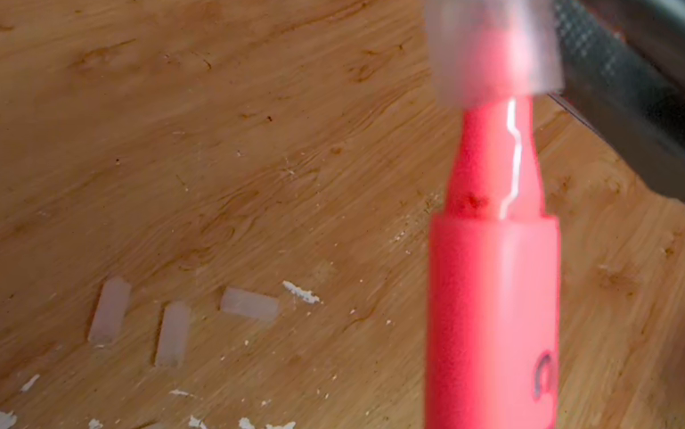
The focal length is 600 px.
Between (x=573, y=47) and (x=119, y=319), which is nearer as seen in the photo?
(x=573, y=47)

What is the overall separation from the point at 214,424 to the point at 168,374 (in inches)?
1.63

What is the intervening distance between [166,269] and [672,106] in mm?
400

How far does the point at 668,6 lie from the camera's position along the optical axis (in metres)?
0.057

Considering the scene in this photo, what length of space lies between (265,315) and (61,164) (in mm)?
182

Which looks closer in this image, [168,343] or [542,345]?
[542,345]

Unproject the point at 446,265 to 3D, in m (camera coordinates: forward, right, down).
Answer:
(0.063, 0.011, 0.005)

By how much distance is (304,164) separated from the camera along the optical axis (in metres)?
0.523

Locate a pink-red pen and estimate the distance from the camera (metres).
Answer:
[490,366], 0.061 metres

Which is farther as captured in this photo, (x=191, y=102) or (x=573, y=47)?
(x=191, y=102)

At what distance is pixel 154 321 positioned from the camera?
426 millimetres

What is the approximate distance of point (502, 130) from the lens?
61 millimetres

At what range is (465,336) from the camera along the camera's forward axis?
62 mm

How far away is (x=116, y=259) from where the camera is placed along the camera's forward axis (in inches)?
17.54

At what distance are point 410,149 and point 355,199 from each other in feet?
0.267

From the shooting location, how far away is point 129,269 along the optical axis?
0.443 m

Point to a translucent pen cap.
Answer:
(481,42)

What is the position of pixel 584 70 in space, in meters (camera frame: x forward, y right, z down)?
(0.080, 0.035, -0.019)

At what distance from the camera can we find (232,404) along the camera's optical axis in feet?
1.328
